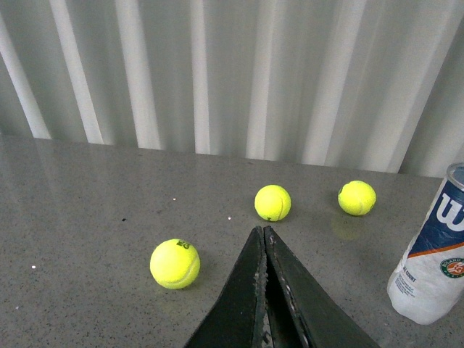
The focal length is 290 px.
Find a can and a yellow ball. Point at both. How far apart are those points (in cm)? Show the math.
Can: pixel (425, 283), depth ≈ 33.9 cm
Yellow ball: pixel (175, 262), depth ≈ 36.8 cm
Gap across the image ≈ 30.2 cm
Depth gap = 36.8 − 33.9 = 2.9 cm
Distance = √(gap across the image² + depth gap²) = √(30.2² + 2.9²) = 30.3 cm
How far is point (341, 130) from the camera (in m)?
0.684
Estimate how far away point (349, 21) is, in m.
0.556
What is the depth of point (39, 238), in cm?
46.5
